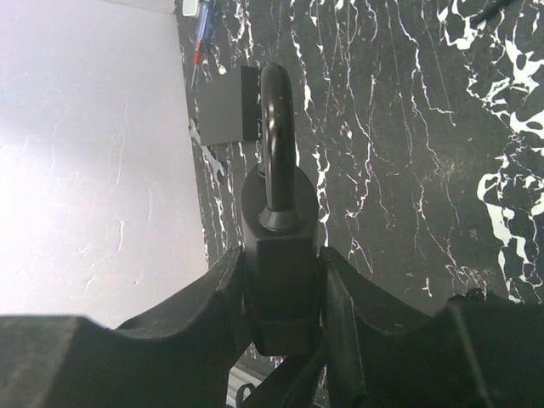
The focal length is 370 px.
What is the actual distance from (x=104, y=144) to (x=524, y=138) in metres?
0.694

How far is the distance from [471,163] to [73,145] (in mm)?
675

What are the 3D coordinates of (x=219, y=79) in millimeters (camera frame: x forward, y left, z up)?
(562, 78, 188)

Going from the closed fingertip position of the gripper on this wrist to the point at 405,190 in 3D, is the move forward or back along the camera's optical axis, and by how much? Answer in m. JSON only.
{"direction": "forward", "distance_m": 0.166}

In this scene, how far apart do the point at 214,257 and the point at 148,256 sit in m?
0.143

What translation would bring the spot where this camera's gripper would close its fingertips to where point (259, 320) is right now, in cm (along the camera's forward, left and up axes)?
(-2.1, 0.3, -2.1)

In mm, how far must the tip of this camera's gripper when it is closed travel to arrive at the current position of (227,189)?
484

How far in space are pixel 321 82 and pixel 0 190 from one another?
568 mm

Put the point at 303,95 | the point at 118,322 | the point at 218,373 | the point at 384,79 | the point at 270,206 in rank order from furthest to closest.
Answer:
1. the point at 118,322
2. the point at 303,95
3. the point at 384,79
4. the point at 270,206
5. the point at 218,373

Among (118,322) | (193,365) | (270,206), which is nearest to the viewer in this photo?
(193,365)

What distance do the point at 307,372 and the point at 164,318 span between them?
84 mm

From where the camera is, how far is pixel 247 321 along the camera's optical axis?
134mm

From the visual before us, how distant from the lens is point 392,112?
32.2cm

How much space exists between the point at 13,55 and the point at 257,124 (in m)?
0.481

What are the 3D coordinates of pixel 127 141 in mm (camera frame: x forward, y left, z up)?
(745, 287, 124)

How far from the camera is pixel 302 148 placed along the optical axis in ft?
1.435

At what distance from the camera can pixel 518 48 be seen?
0.757ft

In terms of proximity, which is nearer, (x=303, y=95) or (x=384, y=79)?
(x=384, y=79)

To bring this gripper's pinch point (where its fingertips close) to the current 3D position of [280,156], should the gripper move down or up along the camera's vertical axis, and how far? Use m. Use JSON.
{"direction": "up", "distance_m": 0.034}

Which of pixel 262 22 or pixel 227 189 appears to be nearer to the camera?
pixel 262 22

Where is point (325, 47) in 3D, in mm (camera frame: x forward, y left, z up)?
(391, -57, 167)

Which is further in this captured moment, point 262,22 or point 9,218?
point 9,218

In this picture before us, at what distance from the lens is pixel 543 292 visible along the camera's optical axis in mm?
228

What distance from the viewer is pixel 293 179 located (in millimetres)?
116

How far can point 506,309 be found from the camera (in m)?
0.033

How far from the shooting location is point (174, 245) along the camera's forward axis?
76.5 centimetres

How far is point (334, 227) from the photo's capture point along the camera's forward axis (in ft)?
1.311
